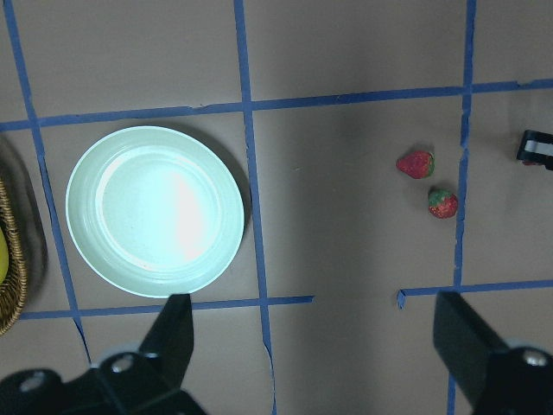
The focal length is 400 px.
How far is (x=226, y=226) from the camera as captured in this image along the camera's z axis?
463 millimetres

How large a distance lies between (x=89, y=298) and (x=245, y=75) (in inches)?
12.99

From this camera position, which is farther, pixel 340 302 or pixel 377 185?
pixel 340 302

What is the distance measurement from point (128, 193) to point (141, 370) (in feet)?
1.285

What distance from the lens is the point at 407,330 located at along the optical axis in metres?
0.512

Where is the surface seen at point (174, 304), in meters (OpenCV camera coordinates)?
(-0.035, 0.032, 0.132)

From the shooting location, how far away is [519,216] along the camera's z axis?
47.2 cm

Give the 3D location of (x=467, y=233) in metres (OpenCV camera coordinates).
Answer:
(0.217, 0.033, 0.477)

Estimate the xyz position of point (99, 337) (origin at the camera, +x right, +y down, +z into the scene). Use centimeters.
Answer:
(-23.4, 16.8, 51.4)

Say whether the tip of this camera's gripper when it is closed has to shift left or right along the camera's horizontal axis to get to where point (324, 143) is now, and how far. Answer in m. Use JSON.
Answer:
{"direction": "right", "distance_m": 0.034}

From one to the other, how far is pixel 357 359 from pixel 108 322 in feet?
1.049

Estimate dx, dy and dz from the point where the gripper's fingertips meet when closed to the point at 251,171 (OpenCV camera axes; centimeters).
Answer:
(-4.8, -7.7, 29.7)

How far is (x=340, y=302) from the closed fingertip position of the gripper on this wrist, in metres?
0.356

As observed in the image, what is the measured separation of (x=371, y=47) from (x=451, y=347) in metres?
0.360

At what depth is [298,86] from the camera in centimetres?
43.1

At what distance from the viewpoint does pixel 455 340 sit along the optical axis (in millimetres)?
128

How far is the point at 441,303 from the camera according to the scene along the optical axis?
139 mm

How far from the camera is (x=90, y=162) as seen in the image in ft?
1.439

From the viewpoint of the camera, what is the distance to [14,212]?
18.48 inches

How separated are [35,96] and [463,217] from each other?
1.627ft

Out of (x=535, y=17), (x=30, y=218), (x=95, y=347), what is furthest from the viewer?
(x=95, y=347)

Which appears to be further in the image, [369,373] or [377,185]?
[369,373]

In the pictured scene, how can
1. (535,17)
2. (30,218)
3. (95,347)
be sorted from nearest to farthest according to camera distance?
(535,17) < (30,218) < (95,347)

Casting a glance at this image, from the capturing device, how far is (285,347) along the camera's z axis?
0.518 m

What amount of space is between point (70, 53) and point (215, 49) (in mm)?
153

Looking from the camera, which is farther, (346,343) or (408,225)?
(346,343)

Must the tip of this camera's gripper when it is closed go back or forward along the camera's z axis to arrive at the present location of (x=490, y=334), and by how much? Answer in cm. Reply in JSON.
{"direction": "back", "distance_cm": 4.5}
